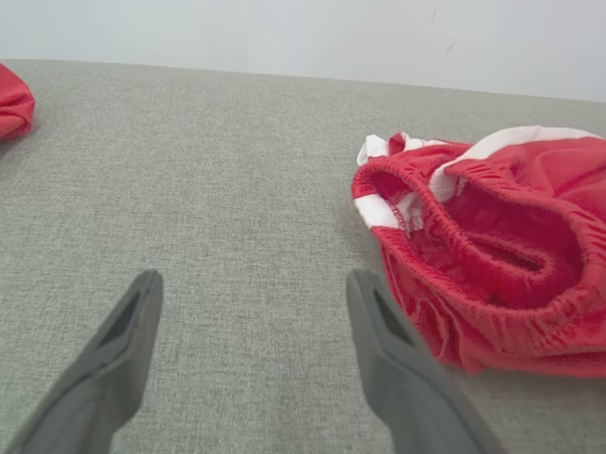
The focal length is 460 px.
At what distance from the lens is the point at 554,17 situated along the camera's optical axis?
621mm

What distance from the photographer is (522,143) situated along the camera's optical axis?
24.0 cm

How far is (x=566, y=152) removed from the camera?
230 millimetres

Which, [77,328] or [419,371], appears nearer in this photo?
[419,371]

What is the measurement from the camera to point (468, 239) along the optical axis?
0.603 feet

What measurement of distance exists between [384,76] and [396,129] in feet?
1.069

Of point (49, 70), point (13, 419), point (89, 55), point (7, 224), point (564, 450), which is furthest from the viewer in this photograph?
point (89, 55)

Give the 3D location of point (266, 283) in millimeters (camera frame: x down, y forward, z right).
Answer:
(25, 200, -16)

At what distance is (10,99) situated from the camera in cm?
26.1

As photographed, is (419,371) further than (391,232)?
No

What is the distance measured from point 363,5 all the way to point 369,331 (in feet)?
1.906

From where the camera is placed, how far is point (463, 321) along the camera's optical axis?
0.165m

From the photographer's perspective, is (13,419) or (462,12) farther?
(462,12)

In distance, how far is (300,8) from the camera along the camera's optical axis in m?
0.582

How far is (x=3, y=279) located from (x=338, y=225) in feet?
0.518

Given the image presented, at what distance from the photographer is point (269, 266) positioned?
20.8cm

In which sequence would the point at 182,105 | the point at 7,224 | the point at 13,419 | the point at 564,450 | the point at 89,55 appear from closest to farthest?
the point at 13,419, the point at 564,450, the point at 7,224, the point at 182,105, the point at 89,55

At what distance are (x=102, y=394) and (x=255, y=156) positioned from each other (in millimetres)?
219

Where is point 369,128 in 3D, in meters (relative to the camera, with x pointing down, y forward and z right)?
(-0.068, 0.332, 0.046)

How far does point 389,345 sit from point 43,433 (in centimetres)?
5.9

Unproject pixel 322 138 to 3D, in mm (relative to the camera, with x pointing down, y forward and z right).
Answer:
(-57, 310, 13)

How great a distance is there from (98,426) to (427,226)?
6.26 inches

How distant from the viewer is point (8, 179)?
234 mm
